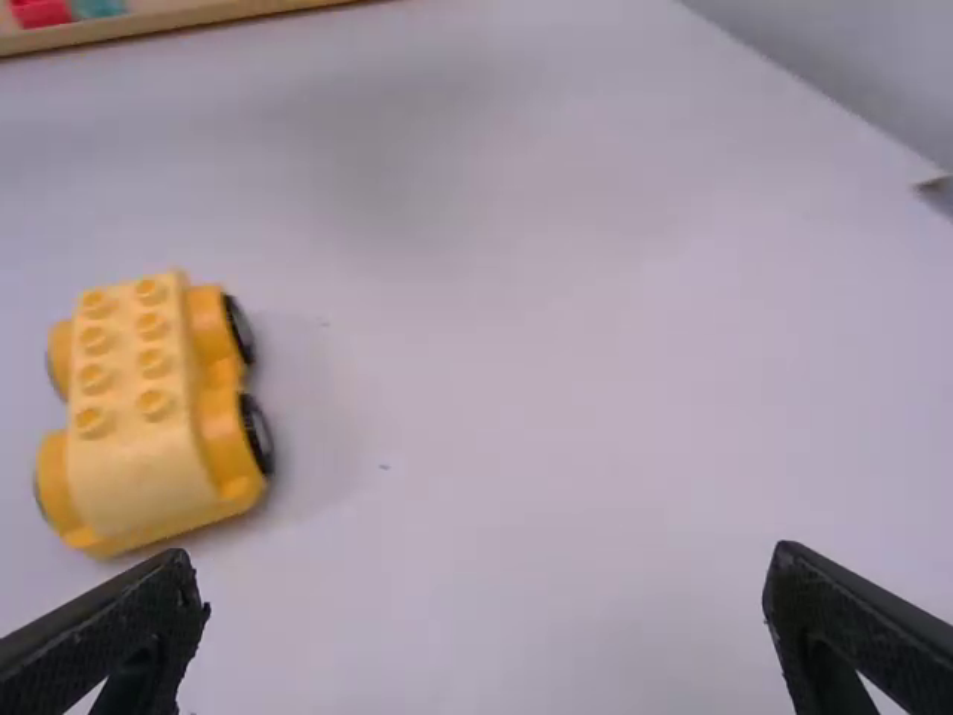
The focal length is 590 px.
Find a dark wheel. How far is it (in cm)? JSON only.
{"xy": [240, 326], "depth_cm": 20.5}
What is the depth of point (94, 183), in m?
0.301
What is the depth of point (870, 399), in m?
0.209
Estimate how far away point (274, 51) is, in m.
0.398
